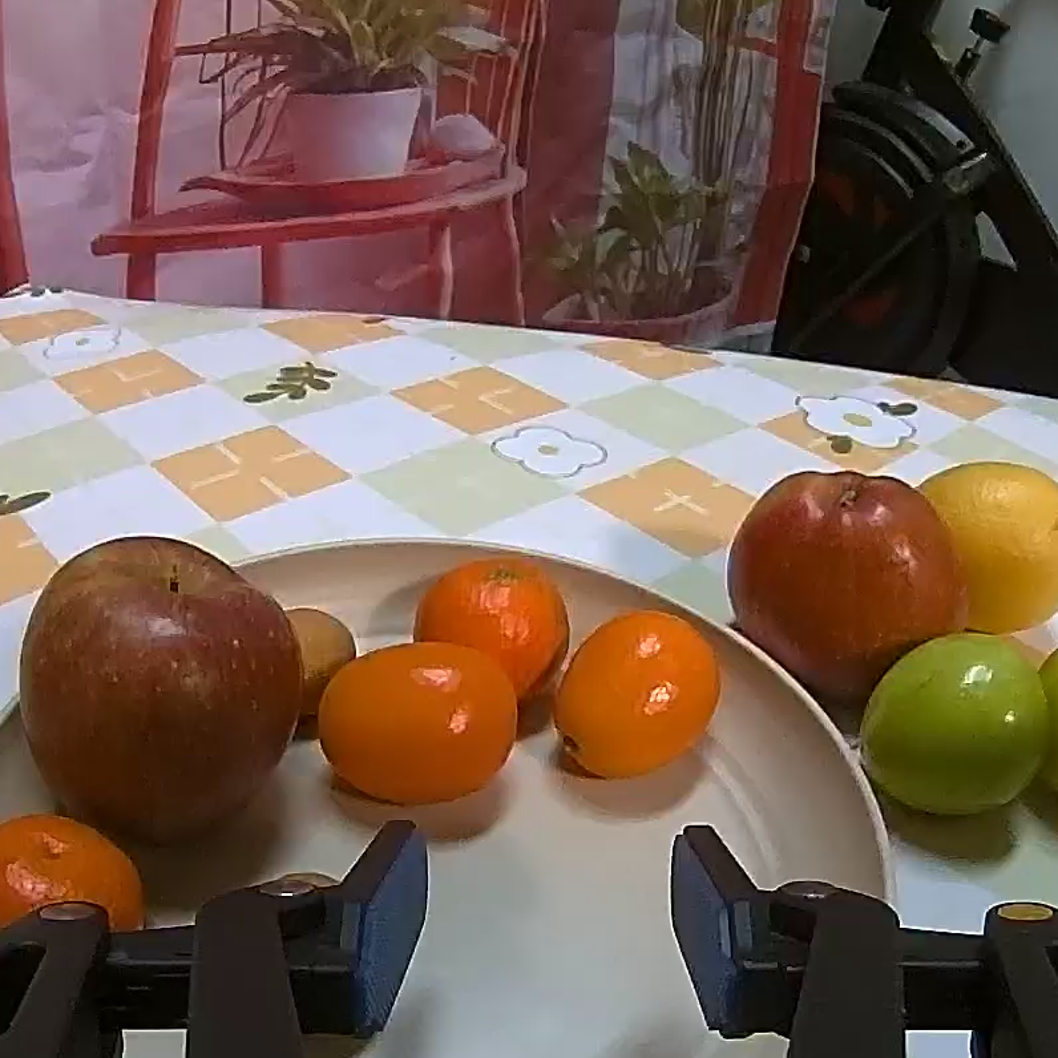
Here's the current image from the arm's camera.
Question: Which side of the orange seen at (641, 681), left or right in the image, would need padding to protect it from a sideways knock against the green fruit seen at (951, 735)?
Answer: right

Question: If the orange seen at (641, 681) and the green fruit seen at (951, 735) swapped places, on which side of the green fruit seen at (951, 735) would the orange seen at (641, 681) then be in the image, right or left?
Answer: right

